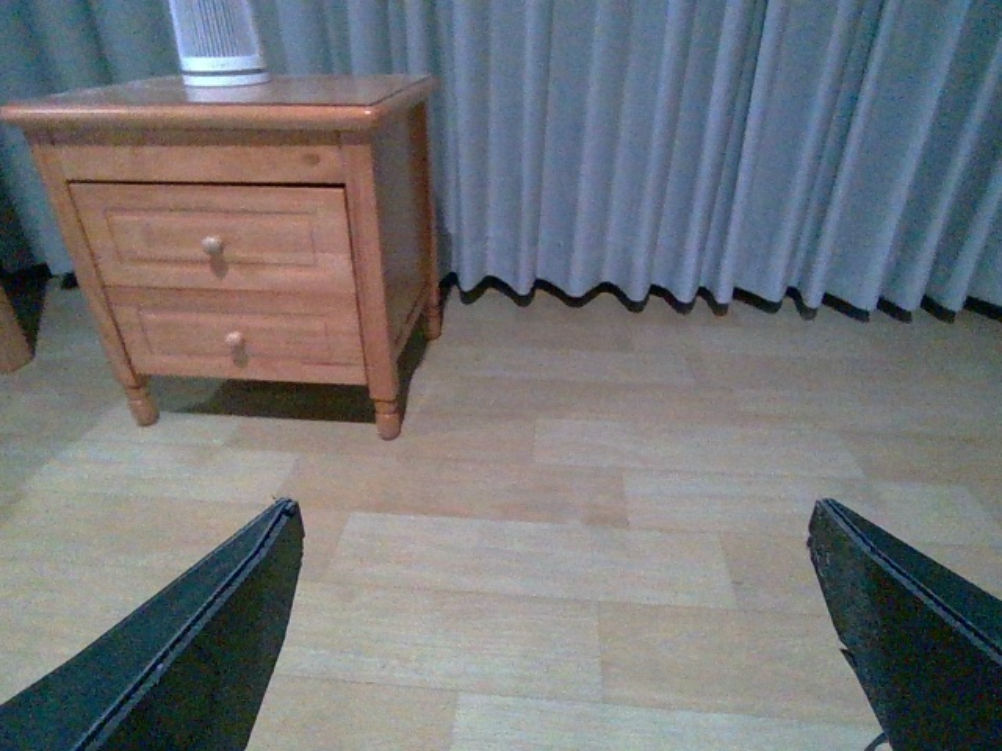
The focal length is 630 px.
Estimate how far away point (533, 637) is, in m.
0.695
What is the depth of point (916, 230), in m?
1.080
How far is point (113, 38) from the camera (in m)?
1.066
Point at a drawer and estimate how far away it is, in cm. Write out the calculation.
Pixel: (154, 235)
Endpoints: (87, 235), (348, 240)
Span in the image = √((348 − 87)² + (240 − 235)²) = 261 px
Physical span ≈ 35.5 cm
Depth = focal length × physical span ÷ span in the image = 630 × 35.5 ÷ 261 = 85.7 cm
